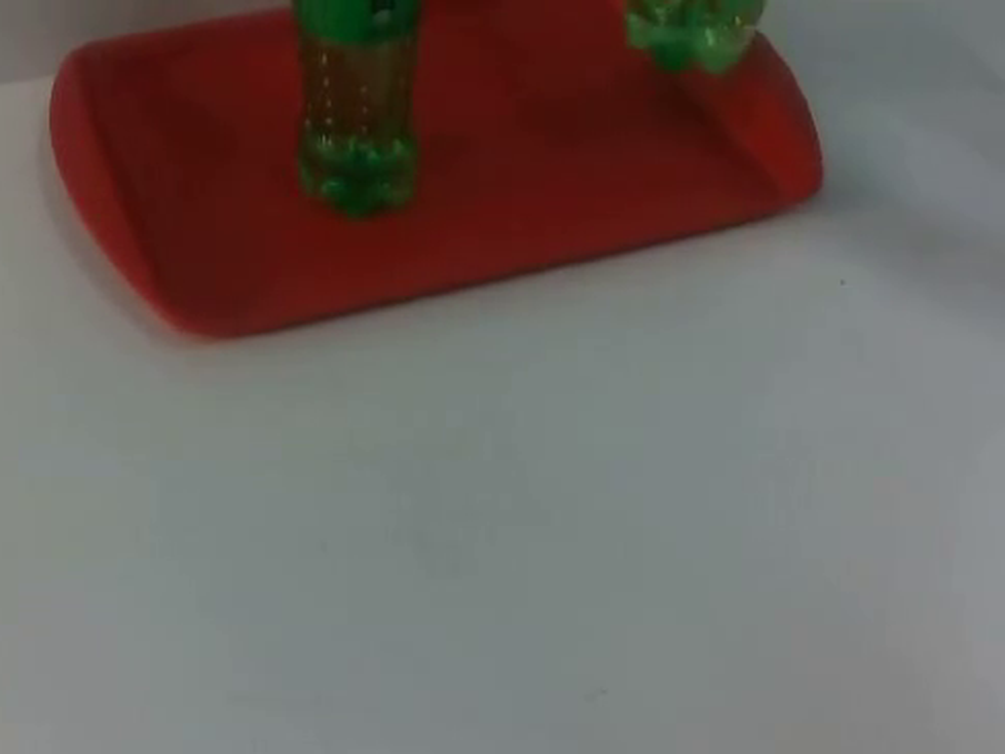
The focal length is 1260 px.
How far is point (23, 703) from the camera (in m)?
0.457
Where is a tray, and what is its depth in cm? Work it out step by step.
Pixel: (512, 227)
Endpoints: (75, 205), (794, 78)
Apparent size = sqrt((794 - 75)^2 + (205 - 78)^2) = 730 px
Real size: about 38.5 cm
Depth = focal length * real size / apparent size = 1260 * 38.5 / 730 = 66.5 cm
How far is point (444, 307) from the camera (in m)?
0.600
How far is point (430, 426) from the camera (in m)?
0.550
